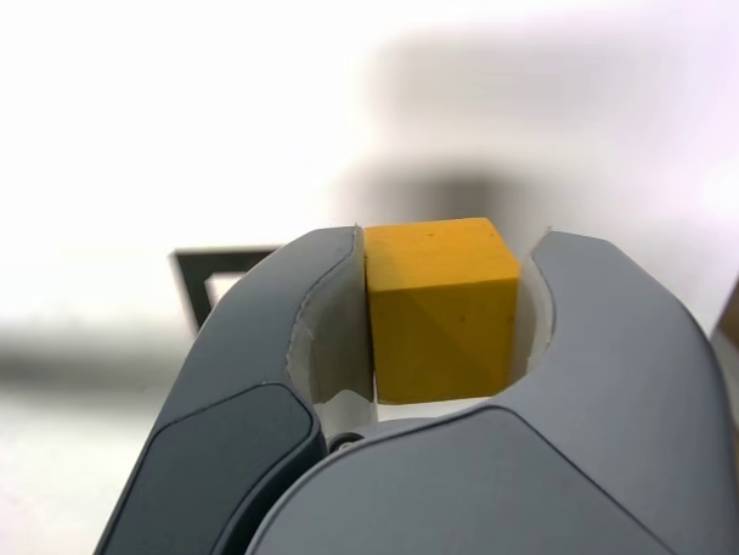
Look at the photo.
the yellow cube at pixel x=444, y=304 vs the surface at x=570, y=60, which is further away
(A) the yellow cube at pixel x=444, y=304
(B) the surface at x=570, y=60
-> (B)
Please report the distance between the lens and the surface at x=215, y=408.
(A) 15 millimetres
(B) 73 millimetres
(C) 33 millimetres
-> (B)
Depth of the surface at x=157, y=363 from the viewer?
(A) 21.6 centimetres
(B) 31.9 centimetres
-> (B)
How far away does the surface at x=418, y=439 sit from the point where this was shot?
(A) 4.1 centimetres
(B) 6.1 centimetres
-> (B)
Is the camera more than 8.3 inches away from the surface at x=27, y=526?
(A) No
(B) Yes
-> (B)
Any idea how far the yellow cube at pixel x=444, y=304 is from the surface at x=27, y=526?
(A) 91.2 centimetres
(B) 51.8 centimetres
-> (B)
